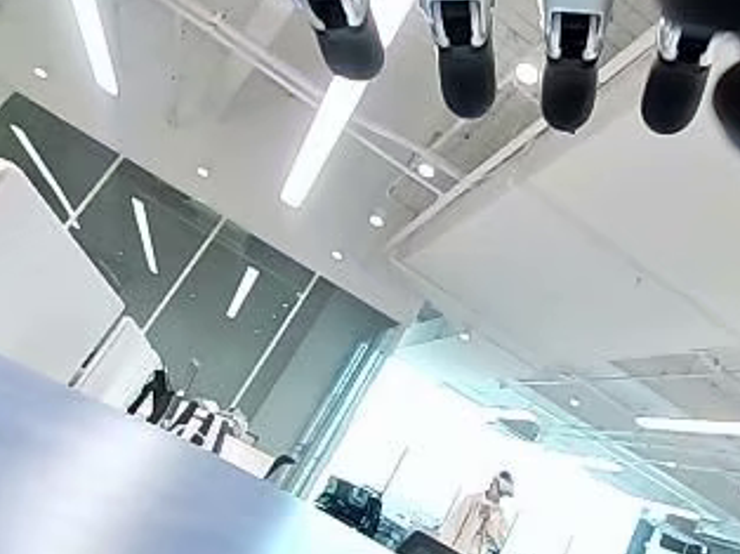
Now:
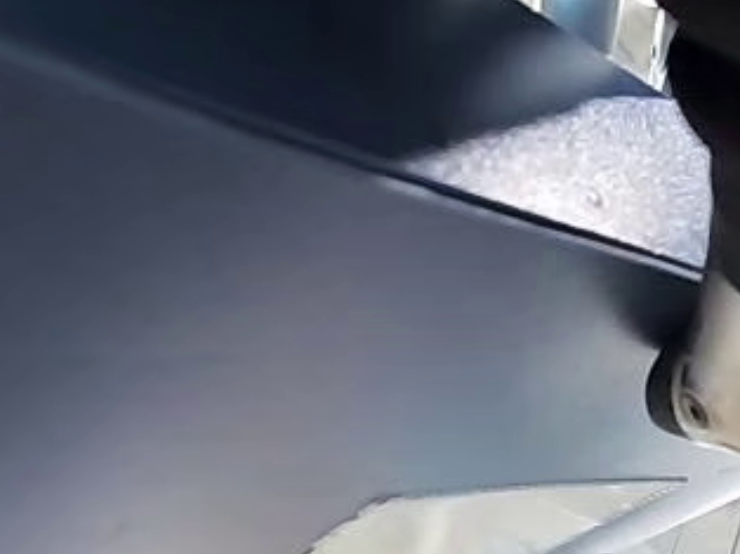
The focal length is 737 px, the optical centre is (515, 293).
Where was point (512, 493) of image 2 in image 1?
out of view
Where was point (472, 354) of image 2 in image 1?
out of view
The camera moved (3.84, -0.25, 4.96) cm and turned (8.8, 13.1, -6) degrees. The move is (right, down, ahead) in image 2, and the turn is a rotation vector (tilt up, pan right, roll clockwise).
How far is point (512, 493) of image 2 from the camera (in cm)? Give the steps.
Same point in image 1: out of view, so can't triangulate
Estimated depth ≈ 15.3 cm
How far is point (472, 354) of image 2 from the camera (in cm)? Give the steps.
Same point in image 1: out of view, so can't triangulate
Estimated depth ≈ 10.1 cm
